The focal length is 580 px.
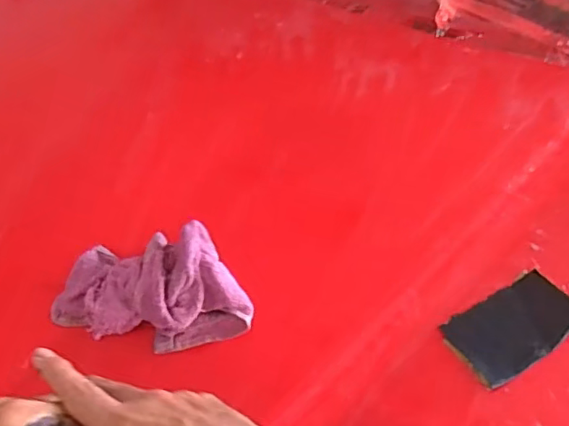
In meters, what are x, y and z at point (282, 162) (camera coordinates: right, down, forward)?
(-0.002, -0.057, 0.647)

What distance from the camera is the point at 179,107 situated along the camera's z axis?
0.696m

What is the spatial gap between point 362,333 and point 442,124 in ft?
0.860

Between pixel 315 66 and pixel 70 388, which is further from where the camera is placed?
pixel 315 66

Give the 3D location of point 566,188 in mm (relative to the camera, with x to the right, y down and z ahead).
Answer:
(296, -25, 602)

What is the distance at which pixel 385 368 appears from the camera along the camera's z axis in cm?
52.2

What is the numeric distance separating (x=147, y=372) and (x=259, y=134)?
0.291 meters

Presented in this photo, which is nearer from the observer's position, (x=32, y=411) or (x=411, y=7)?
(x=32, y=411)

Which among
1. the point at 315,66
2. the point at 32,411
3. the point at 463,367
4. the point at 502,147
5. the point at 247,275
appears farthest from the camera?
the point at 315,66

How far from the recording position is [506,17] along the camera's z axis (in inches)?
29.30

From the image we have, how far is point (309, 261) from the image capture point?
58.2 cm

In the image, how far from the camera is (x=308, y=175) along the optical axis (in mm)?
636

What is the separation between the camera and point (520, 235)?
1.907 feet

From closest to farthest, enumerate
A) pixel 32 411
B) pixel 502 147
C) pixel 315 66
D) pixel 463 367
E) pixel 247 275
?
pixel 32 411 < pixel 463 367 < pixel 247 275 < pixel 502 147 < pixel 315 66

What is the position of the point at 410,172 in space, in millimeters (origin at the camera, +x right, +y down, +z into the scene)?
(137, -44, 625)

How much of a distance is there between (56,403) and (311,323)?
24.0cm

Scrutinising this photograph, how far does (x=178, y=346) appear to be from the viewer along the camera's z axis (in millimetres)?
542

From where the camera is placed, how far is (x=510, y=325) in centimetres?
52.9

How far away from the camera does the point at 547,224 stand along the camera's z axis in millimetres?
585

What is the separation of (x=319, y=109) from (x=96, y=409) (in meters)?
0.428

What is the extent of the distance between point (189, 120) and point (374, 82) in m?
0.226

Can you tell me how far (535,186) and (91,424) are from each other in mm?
484

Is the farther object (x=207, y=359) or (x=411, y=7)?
(x=411, y=7)
